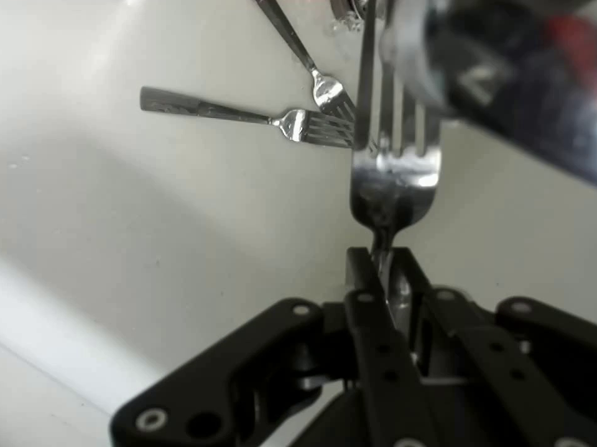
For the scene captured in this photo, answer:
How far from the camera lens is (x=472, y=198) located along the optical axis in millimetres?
379

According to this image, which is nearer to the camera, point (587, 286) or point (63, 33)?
point (587, 286)

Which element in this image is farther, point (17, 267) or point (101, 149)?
point (101, 149)

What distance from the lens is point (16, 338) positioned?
0.250 m

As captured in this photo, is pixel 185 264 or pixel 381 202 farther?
pixel 185 264

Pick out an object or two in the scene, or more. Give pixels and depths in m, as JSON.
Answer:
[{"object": "silver fork", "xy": [393, 180], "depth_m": 0.155}]

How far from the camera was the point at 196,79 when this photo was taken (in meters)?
0.387

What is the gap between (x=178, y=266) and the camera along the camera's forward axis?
34.6cm

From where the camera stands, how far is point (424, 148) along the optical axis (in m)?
0.152

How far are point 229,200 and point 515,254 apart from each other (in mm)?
234

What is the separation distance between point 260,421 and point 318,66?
0.331m

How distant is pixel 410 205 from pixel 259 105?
0.264 m

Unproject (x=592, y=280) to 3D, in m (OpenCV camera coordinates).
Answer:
(0.164, 0.032, 0.254)

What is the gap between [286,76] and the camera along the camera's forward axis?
386mm

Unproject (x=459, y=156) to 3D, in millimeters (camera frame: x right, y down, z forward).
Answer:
(137, -58, 391)

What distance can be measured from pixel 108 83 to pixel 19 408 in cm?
25.7

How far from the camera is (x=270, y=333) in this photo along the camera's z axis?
0.358 feet

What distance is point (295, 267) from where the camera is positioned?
42.1cm
